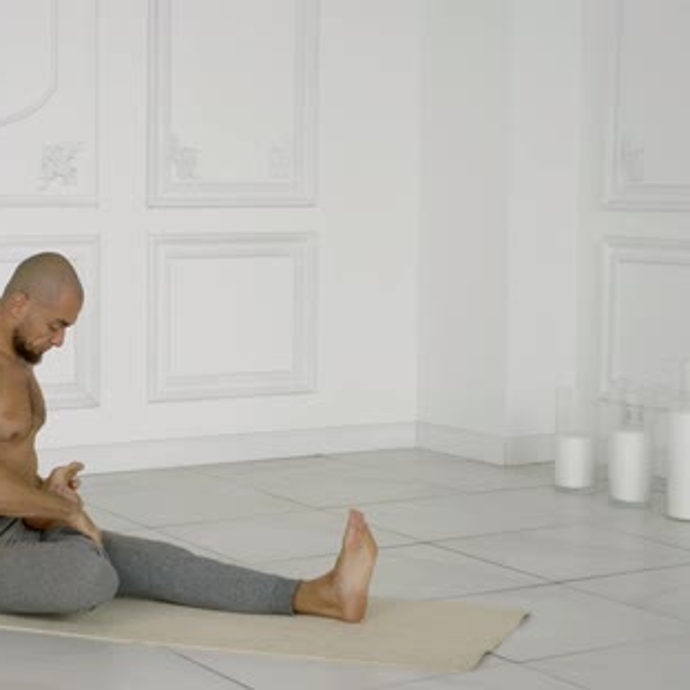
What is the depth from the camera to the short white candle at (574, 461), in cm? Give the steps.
Edges: (574, 433), (574, 490)
Real size across the view ≈ 18.2 cm
Size in the image = 490 − 433 = 57 px
Focal length ≈ 1740 px
Depth = focal length × real size / size in the image = 1740 × 18.2 / 57 = 555.6 cm
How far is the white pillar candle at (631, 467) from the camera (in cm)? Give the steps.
Edges: (629, 429), (629, 504)
Real size across the view ≈ 23.0 cm
Size in the image = 504 − 429 = 75 px
Depth = focal length × real size / size in the image = 1740 × 23.0 / 75 = 533.6 cm
